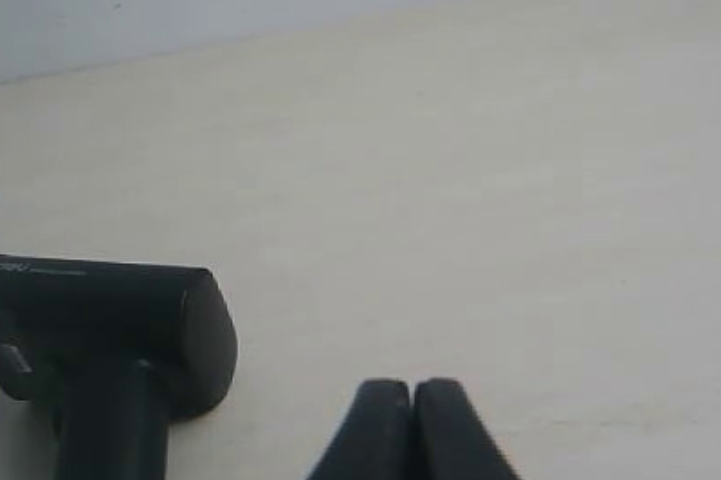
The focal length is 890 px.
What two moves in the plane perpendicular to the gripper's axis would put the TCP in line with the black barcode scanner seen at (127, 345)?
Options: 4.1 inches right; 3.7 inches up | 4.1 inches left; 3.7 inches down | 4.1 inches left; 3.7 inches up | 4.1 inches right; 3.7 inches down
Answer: 4.1 inches left; 3.7 inches down
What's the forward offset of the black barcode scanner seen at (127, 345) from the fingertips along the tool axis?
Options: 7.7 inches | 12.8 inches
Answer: 7.7 inches
